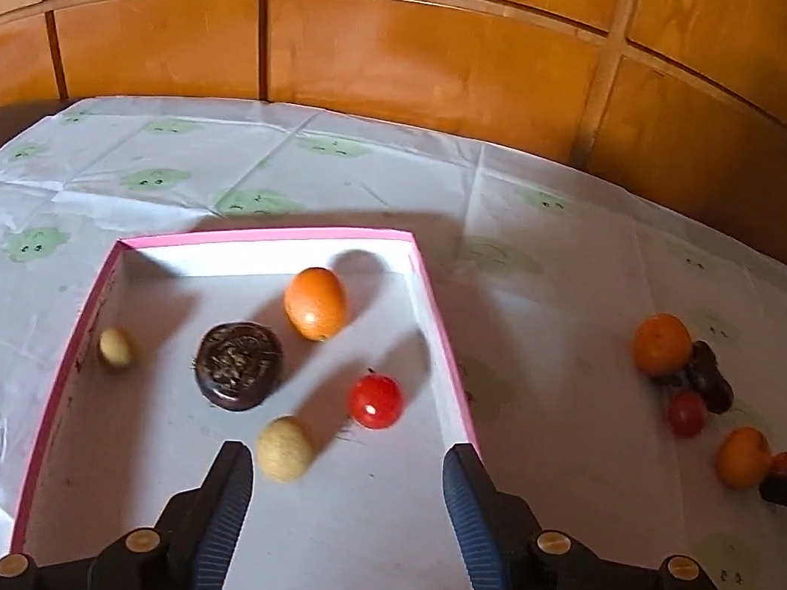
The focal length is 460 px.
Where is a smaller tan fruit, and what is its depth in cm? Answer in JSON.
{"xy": [116, 348], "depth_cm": 21.8}
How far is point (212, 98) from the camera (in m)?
0.502
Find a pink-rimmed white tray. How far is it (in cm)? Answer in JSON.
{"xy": [268, 235], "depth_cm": 27.0}
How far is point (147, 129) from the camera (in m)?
0.436
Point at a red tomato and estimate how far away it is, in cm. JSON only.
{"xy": [375, 399], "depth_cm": 20.1}
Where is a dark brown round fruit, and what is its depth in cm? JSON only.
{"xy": [239, 365], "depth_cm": 20.4}
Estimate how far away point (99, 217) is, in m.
0.325
